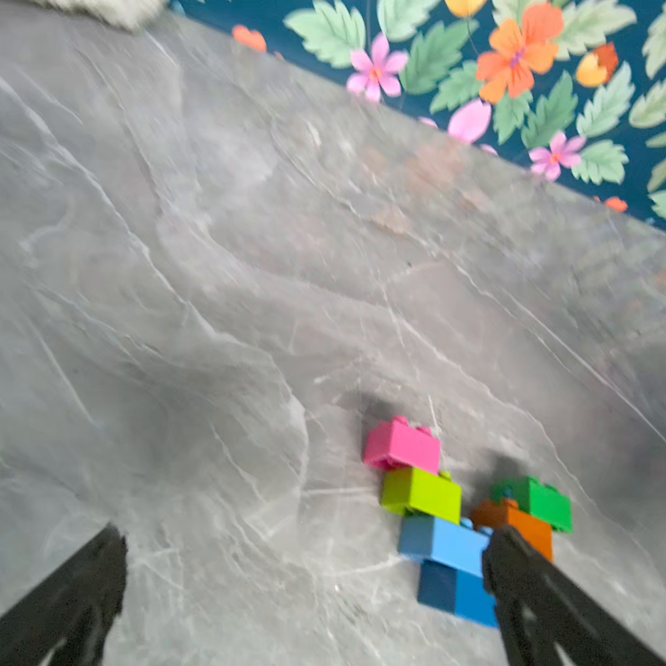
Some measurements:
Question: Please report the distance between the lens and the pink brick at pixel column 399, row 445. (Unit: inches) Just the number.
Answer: 8.0

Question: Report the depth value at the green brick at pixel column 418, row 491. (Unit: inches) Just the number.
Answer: 7.8

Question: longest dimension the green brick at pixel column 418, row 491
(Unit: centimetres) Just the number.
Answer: 4.2

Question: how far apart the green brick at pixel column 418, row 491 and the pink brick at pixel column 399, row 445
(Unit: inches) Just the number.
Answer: 0.9

